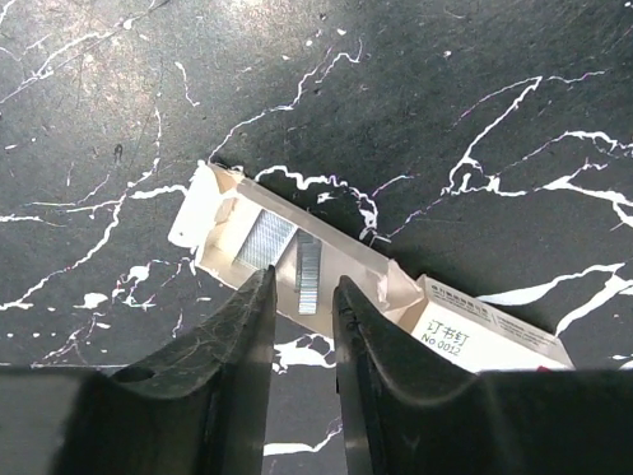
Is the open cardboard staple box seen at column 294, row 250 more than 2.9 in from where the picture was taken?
Yes
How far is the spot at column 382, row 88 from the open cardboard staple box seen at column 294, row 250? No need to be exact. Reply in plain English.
Measured in 3D, the distance from the spot at column 382, row 88 to the open cardboard staple box seen at column 294, row 250 is 5 cm.
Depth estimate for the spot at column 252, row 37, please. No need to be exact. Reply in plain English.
The spot at column 252, row 37 appears at a camera distance of 14 cm.
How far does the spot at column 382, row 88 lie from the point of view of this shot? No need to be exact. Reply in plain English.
In camera coordinates, the spot at column 382, row 88 has a depth of 14 cm.
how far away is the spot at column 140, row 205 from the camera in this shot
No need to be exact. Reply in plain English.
The range from the camera to the spot at column 140, row 205 is 16 cm.
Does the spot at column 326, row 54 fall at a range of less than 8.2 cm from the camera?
No
